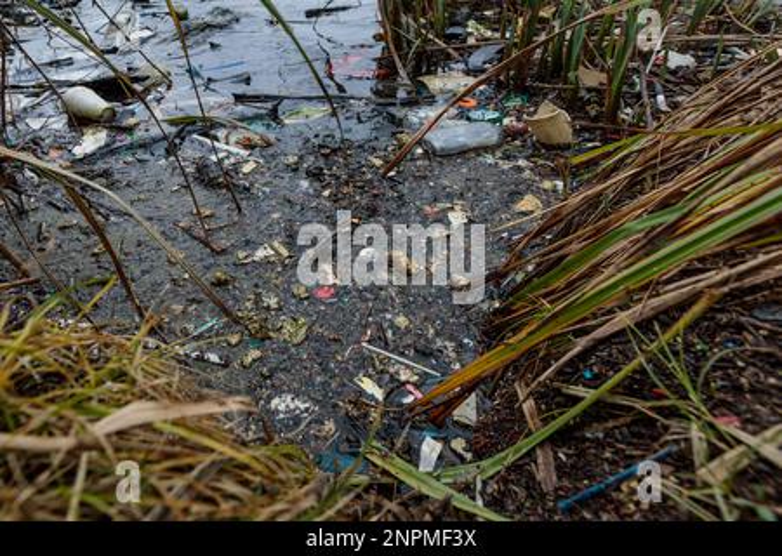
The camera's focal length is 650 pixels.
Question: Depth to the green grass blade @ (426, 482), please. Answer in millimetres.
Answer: Approx. 825 mm.

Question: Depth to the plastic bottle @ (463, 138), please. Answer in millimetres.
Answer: Approx. 1576 mm.

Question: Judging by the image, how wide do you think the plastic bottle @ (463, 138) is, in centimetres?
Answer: Approx. 6.8 cm.

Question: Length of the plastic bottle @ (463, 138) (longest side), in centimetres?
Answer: Approx. 18.7 cm.

